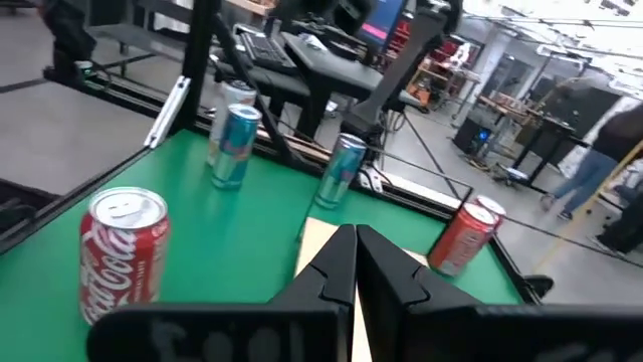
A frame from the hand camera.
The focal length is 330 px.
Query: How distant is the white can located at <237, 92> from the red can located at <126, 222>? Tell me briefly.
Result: Straight line: 12.7 in.
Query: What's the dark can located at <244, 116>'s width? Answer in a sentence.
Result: It's about 2.0 in across.
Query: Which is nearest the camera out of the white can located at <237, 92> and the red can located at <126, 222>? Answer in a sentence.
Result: That's the red can.
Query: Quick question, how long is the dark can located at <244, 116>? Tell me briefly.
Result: close to 5.6 in
